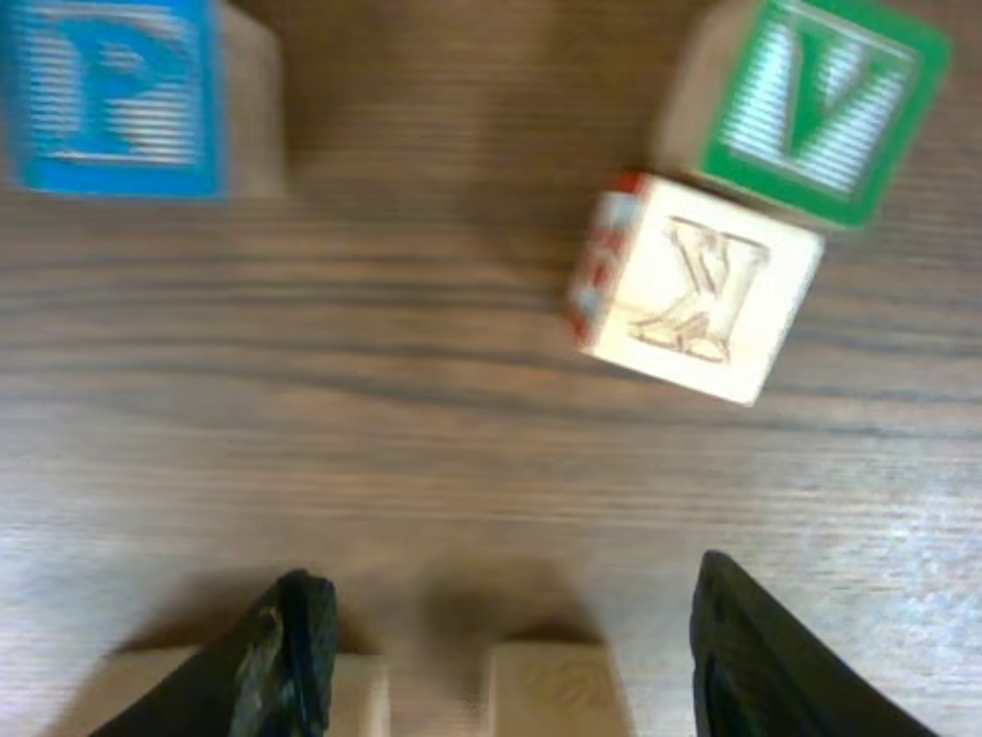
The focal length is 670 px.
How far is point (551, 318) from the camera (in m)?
0.140
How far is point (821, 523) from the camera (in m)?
0.154
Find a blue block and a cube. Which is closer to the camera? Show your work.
Blue block: pixel (105, 64), depth ≈ 9.8 cm
Cube: pixel (555, 697), depth ≈ 14.6 cm
Compare the depths: 9.8 < 14.6
Closer to the camera: blue block
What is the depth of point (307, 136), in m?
0.130
